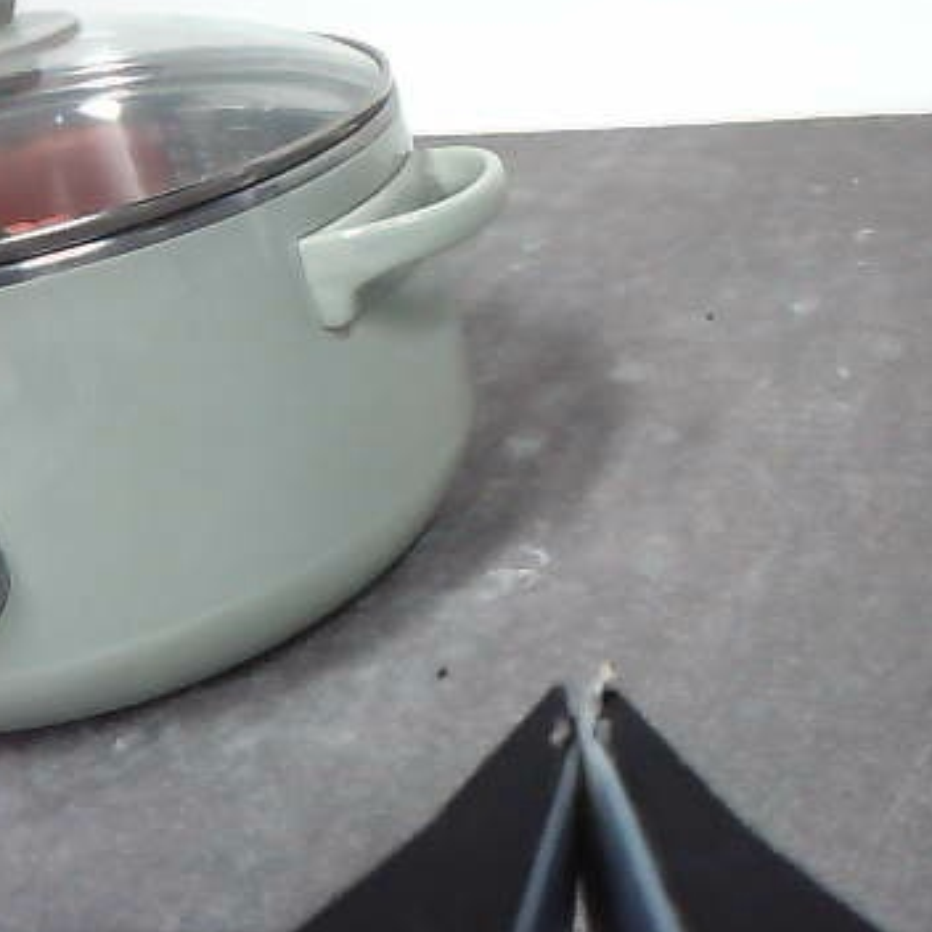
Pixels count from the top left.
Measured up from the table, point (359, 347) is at 8.6 cm.
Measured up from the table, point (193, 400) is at 9.4 cm.
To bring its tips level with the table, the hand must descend 12.5 cm.
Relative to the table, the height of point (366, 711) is 0.0 cm.
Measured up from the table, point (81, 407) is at 10.1 cm.
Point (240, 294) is 11.3 cm above the table.
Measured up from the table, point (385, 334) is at 8.5 cm.
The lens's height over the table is 21.7 cm.
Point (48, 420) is 10.1 cm above the table.
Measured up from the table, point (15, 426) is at 10.1 cm.
